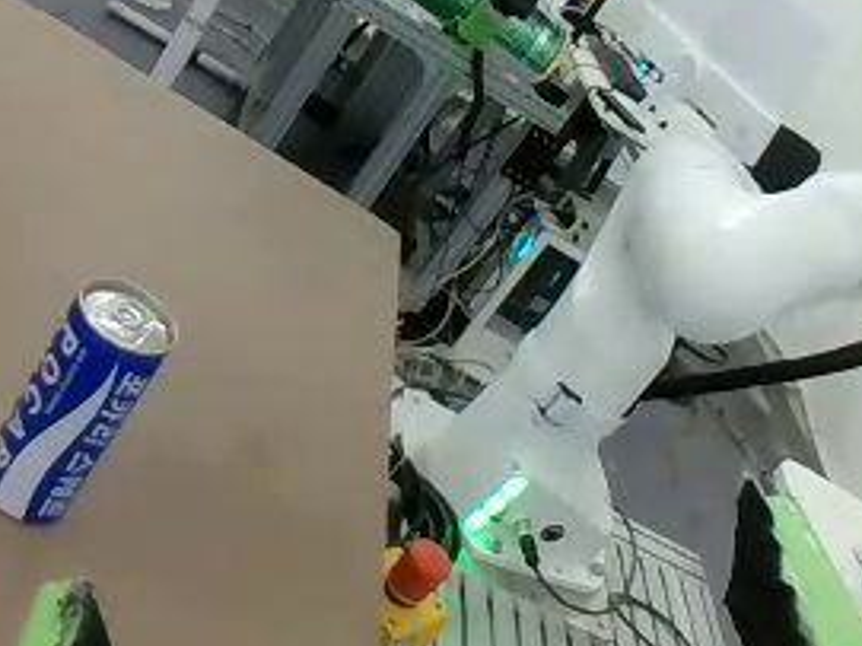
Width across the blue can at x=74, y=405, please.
47 mm
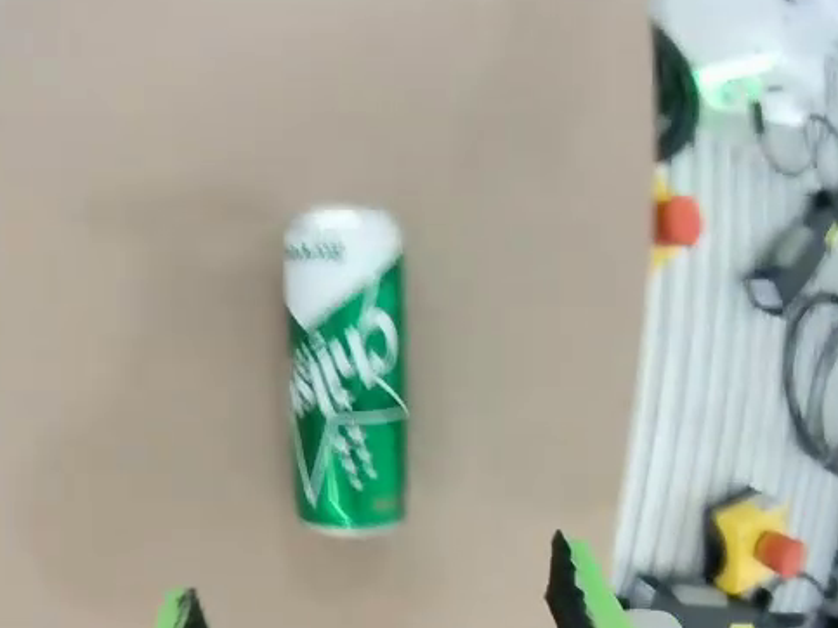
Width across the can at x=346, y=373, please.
49 mm
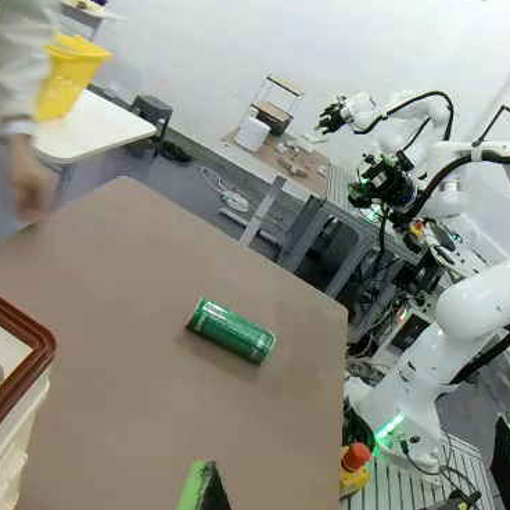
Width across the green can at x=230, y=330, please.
55 mm
